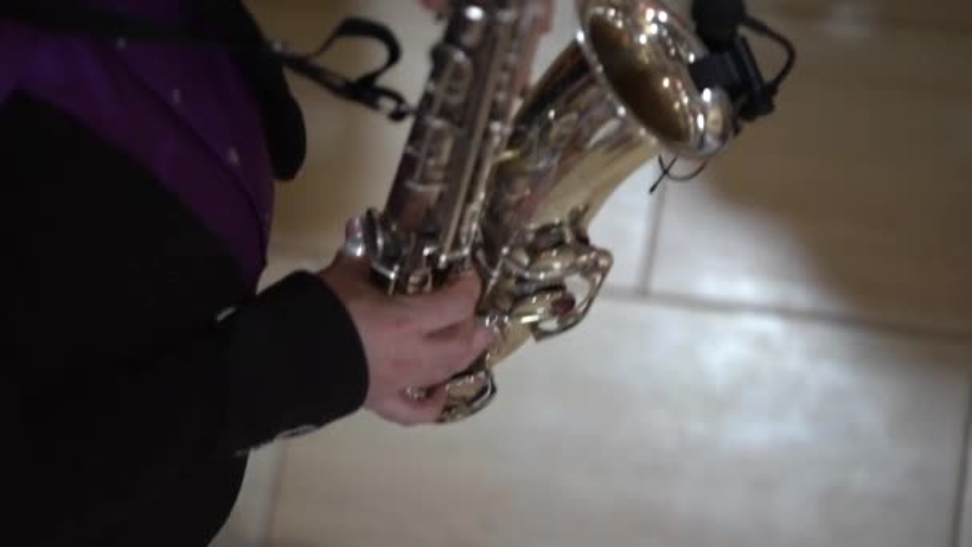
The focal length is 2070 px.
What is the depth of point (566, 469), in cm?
174.0
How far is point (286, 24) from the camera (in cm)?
189.1
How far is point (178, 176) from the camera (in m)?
1.167
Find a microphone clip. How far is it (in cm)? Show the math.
Location: (740, 66)
Opposite edges: (710, 19), (769, 114)
Span in the image = √((769 − 710)² + (114 − 19)²) = 112 px
Physical span ≈ 7.0 cm
Depth = focal length × physical span ÷ span in the image = 2070 × 7.0 ÷ 112 = 129.4 cm
